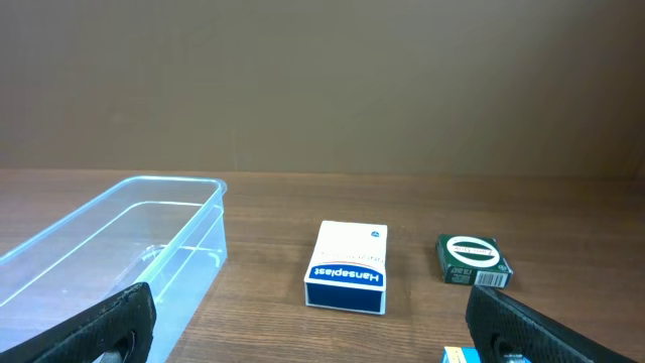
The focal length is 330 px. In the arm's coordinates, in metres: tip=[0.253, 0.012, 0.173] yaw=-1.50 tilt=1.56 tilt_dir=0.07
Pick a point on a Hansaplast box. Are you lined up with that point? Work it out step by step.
Hansaplast box: at (348, 264)
Where the gripper would land, going straight down: below the image
Error right in the image ≈ 0.027 m
Error up in the image ≈ 0.194 m
Image right, in the arm's axes = (cos(yaw), sin(yaw)) = (cos(-1.50), sin(-1.50)) = (0.071, -0.997)
Image up, in the arm's axes = (-sin(yaw), cos(yaw)) = (0.997, 0.071)
Move = error right · image right + error up · image up = 0.027 · (0.071, -0.997) + 0.194 · (0.997, 0.071) = (0.195, -0.013) m
New position = tip + move = (0.253, 0.012) + (0.195, -0.013) = (0.448, -0.001) m
Distance to move = √(0.195² + (-0.013)²) = 0.195 m
Lined up (within 0.02 m)? 0.195 ≥ 0.02, so no
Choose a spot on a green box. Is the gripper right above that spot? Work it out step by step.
Green box: at (474, 258)
Where the gripper would land, going straight down: below the image
Error right in the image ≈ 0.167 m
Error up in the image ≈ 0.216 m
Image right, in the arm's axes = (cos(yaw), sin(yaw)) = (cos(-1.50), sin(-1.50)) = (0.071, -0.997)
Image up, in the arm's axes = (-sin(yaw), cos(yaw)) = (0.997, 0.071)
Move = error right · image right + error up · image up = 0.167 · (0.071, -0.997) + 0.216 · (0.997, 0.071) = (0.227, -0.151) m
New position = tip + move = (0.253, 0.012) + (0.227, -0.151) = (0.480, -0.139) m
Distance to move = √(0.227² + (-0.151)²) = 0.273 m
Lined up (within 0.02 m)? 0.273 ≥ 0.02, so no
